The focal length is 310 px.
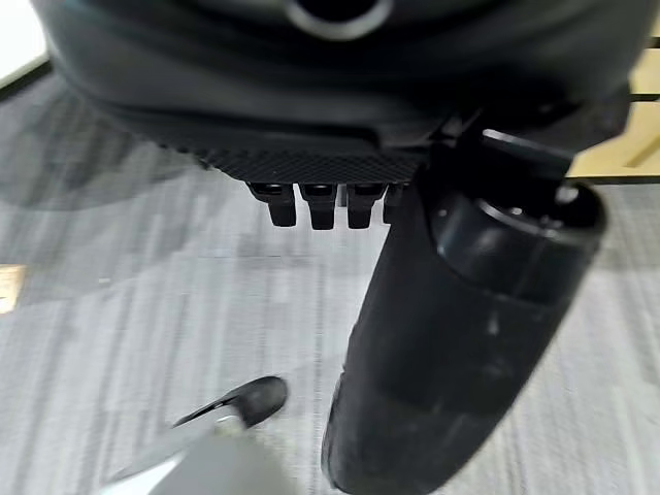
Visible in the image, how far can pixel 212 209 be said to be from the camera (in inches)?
30.27

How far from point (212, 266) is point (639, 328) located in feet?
2.956

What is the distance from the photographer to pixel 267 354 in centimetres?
63.0

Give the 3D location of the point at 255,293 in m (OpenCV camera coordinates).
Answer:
(-0.196, 0.071, 0.681)

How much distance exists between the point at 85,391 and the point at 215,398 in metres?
0.262

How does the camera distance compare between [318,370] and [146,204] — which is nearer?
[318,370]

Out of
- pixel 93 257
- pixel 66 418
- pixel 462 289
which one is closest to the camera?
pixel 462 289

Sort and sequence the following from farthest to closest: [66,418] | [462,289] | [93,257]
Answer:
[93,257] → [66,418] → [462,289]

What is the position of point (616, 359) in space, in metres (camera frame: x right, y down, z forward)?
(0.522, 0.190, 0.605)

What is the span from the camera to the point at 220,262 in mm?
713

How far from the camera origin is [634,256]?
68.5 centimetres

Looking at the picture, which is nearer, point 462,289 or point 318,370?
point 462,289

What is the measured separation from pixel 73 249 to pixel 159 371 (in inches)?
15.22

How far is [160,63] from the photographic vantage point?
0.044 metres

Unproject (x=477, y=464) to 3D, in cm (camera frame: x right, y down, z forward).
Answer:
(23.0, 35.3, 54.6)

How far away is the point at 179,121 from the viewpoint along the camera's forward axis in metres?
0.054

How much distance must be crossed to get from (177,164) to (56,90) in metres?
0.554

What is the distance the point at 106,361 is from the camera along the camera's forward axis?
63.7cm

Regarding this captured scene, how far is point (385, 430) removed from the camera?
67mm

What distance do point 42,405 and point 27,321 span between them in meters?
0.194

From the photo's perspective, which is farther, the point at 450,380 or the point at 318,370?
the point at 318,370

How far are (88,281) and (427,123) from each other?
34.88 inches

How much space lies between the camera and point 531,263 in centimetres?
4.2
